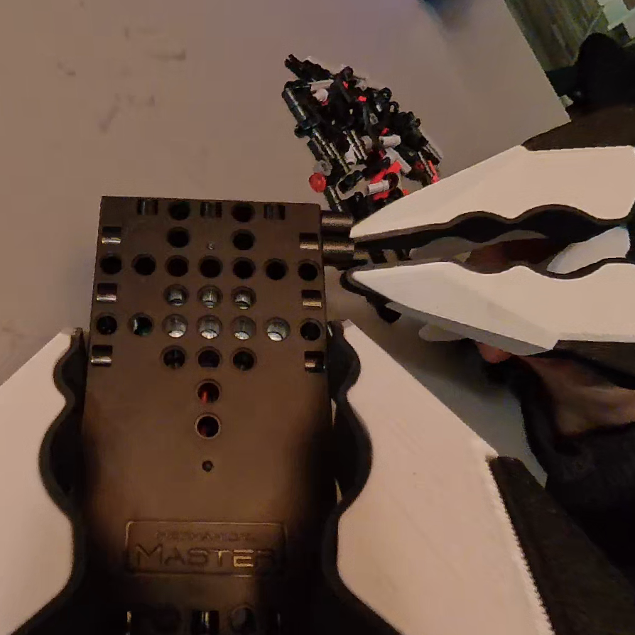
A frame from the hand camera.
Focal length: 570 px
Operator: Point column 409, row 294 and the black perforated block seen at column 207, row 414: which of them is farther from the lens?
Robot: point column 409, row 294
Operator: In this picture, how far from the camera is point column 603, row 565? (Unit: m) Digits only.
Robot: 0.081
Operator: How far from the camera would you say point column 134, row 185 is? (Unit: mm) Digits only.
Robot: 183
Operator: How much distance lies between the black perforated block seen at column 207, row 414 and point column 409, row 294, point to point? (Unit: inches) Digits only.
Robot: 3.1
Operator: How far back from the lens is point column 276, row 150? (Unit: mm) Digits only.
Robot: 251
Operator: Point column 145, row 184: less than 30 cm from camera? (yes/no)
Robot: yes
